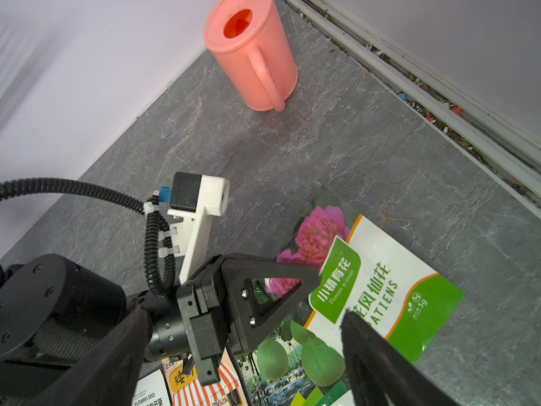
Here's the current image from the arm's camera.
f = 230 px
**I'm trying to aim at the salmon-pink plastic watering can at (245,38) — tell me the sideways and up/down shift.
a: right: 0 centimeters, then down: 12 centimeters b: right: 0 centimeters, then up: 12 centimeters**
b

**Robot, how far forward along the gripper's pointing direction is the salmon-pink plastic watering can at (245,38) from your fingertips?
a: 36 centimeters b: 24 centimeters c: 84 centimeters d: 55 centimeters**
b

